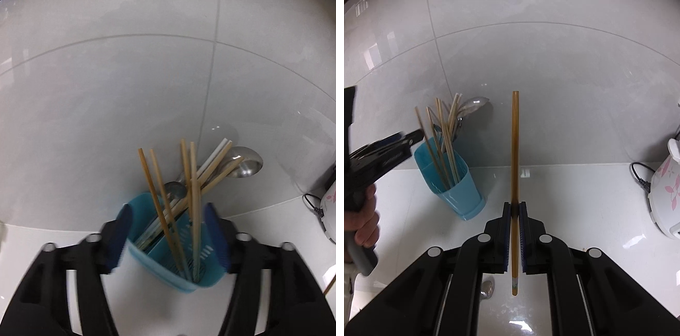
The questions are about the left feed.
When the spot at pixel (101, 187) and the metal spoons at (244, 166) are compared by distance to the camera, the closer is the metal spoons at (244, 166).
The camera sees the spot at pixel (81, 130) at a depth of 0.155 meters.
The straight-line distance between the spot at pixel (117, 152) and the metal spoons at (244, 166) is 0.151 meters.
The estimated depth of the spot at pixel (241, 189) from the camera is 0.285 meters.
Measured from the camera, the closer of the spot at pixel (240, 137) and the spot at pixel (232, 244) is the spot at pixel (232, 244).
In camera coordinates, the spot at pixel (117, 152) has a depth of 0.185 meters.
